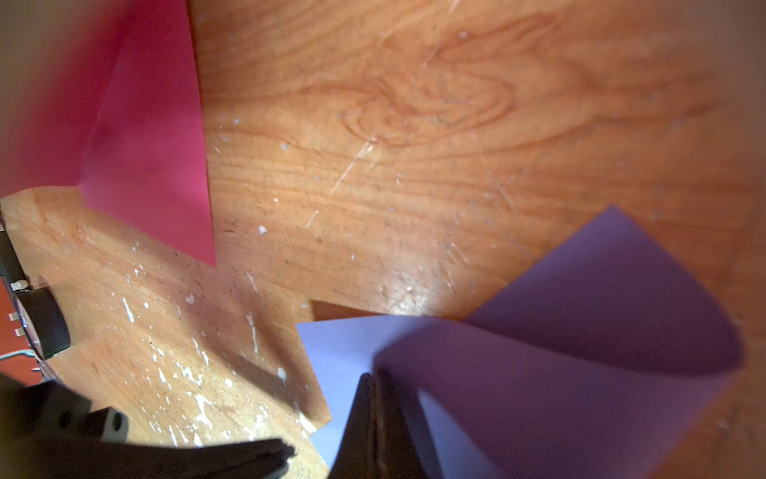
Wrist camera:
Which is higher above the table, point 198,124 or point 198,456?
Point 198,456
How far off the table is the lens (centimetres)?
~7.3 cm
